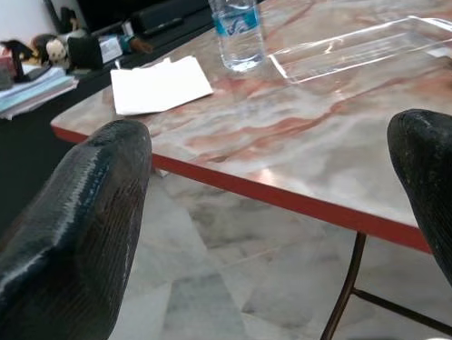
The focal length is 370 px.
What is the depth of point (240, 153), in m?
0.317
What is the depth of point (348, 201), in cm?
24.4
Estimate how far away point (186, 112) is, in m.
0.407
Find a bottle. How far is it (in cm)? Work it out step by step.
Pixel: (235, 9)
Endpoints: (212, 12), (256, 4)
Size in pixels = √((256 − 212)² + (12 − 4)²) = 45 px
Real size ≈ 5.3 cm
Distance = focal length × real size / size in pixels = 370 × 5.3 / 45 = 43.6 cm
